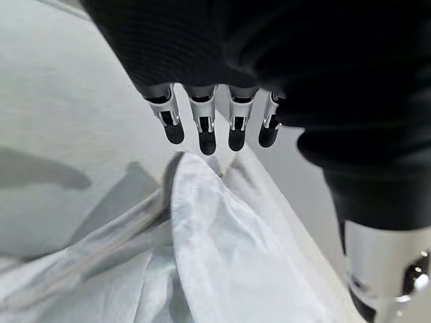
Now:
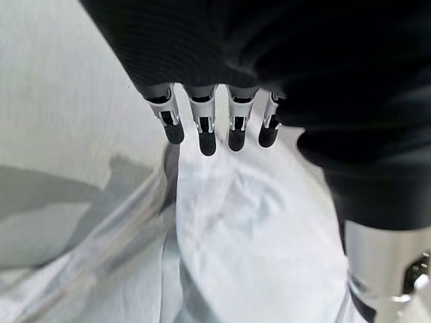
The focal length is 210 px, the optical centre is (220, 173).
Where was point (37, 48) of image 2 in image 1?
[95, 65]
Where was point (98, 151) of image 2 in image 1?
[121, 163]
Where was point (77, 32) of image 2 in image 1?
hidden
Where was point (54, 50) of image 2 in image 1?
[109, 70]
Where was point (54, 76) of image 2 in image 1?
[103, 91]
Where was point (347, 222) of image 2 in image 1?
on the gripper
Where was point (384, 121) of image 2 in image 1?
on the gripper
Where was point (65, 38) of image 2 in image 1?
hidden
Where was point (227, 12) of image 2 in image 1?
on the gripper
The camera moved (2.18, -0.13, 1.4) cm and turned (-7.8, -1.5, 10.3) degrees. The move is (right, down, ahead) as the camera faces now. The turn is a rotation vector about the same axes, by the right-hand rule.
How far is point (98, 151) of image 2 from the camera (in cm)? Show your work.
In image 1: (121, 163)
Lens distortion: small
Without the rotation = (121, 163) rotated by (7.8, 1.5, -10.3) degrees = (124, 152)
Shift in x = 124 - 98 = 26 px
Pixels from centre = 124 - 220 = -96 px
Depth = (focal length · move right - pixels from centre · move ahead) / shift = (210 · 2.18 - (-96) · 1.4) / 26 = (457.8 - (-134.4)) / 26 = 592.2 / 26 = 22.8 cm
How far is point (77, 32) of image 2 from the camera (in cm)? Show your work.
In image 1: hidden, so can't triangulate
Estimated depth ≈ 19.1 cm
